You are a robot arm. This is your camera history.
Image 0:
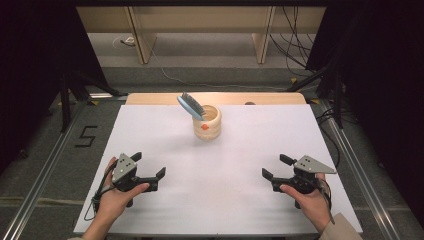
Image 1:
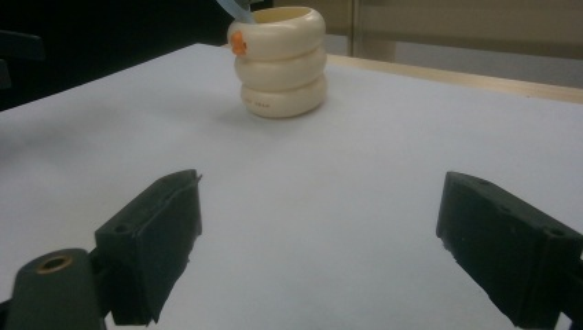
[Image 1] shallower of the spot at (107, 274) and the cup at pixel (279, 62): The spot at (107, 274).
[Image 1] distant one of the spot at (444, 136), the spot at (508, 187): The spot at (444, 136).
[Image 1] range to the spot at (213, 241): 209mm.
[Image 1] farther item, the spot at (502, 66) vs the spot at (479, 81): The spot at (502, 66).
